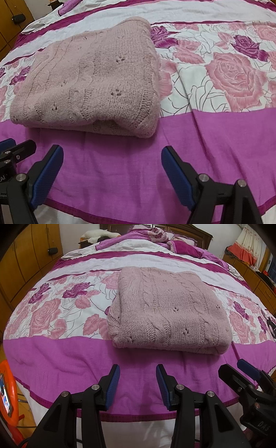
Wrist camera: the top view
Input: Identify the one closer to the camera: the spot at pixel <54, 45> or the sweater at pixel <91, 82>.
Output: sweater at pixel <91, 82>
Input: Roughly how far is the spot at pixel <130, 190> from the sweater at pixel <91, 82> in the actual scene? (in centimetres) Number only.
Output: 12.7
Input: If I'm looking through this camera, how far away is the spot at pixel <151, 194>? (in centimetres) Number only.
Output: 14.1
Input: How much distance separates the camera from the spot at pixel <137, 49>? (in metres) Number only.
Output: 0.166
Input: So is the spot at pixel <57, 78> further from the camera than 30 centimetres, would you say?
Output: No.
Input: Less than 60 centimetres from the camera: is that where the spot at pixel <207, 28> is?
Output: Yes.
